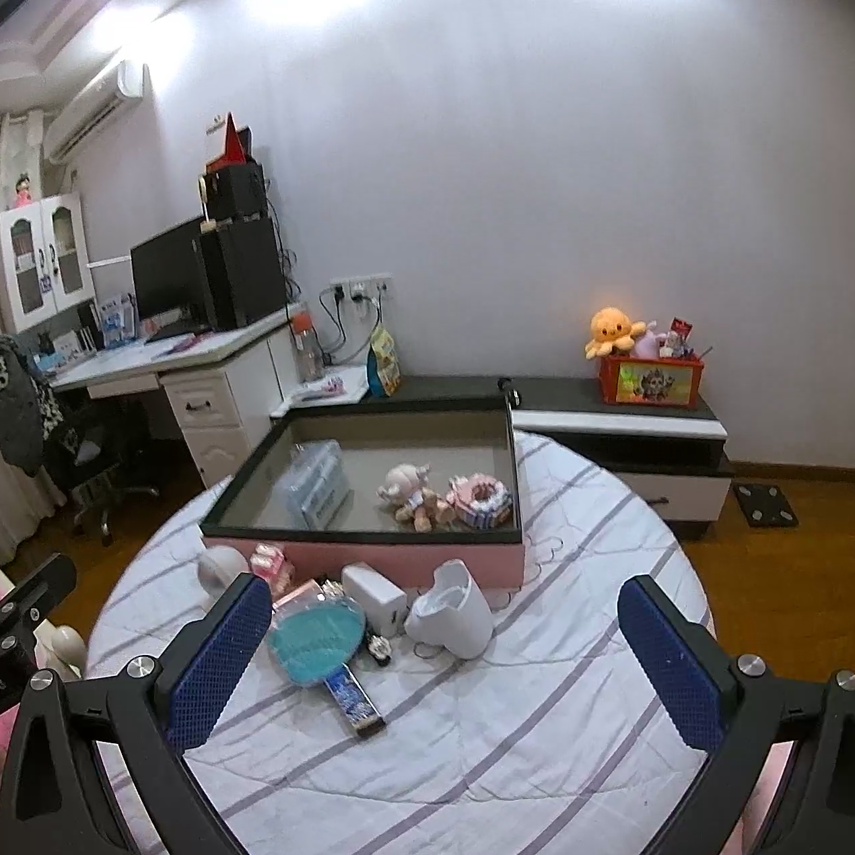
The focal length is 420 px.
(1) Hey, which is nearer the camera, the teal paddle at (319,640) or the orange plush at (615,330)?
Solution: the teal paddle
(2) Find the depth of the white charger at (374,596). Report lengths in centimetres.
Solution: 28.2 centimetres
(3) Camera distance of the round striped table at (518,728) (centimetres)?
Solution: 21.8 centimetres
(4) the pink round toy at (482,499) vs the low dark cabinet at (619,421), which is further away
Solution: the low dark cabinet
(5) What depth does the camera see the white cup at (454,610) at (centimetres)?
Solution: 25.2 centimetres
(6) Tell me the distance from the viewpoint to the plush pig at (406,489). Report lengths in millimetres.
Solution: 388 millimetres
